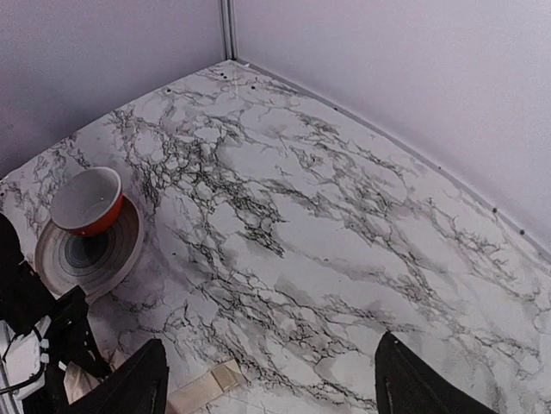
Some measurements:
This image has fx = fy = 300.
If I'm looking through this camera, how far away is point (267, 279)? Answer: It's 357 mm away.
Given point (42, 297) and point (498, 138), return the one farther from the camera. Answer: Probably point (498, 138).
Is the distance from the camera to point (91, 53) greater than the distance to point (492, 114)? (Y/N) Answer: Y
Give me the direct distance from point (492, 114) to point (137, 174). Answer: roughly 607 mm
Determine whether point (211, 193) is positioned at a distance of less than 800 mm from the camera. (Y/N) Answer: Y
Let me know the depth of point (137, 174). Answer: The depth is 479 mm.
